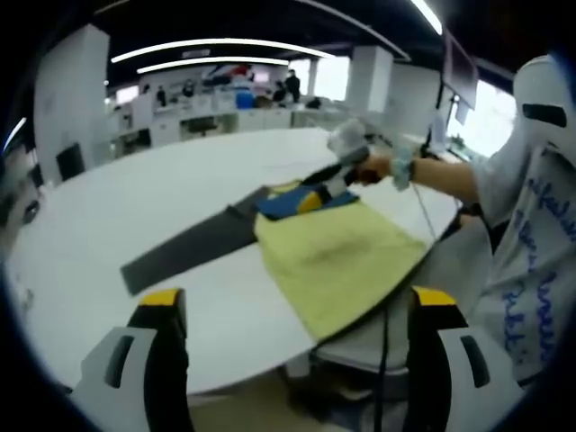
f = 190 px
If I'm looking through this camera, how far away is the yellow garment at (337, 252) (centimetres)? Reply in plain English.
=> The yellow garment at (337, 252) has a depth from the camera of 38.9 centimetres.
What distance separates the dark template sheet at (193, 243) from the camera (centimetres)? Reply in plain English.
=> From the lens, the dark template sheet at (193, 243) is about 36.4 centimetres away.
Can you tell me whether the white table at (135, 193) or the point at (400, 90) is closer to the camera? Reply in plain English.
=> Of the white table at (135, 193) and the point at (400, 90), the shallower in depth is the white table at (135, 193).
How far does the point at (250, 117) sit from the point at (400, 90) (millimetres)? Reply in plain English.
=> The direct distance between the point at (400, 90) and the point at (250, 117) works out to 4163 millimetres.
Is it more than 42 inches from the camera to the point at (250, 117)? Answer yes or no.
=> yes
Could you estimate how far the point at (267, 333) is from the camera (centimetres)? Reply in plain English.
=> The point at (267, 333) lies at roughly 24.0 centimetres from the camera.
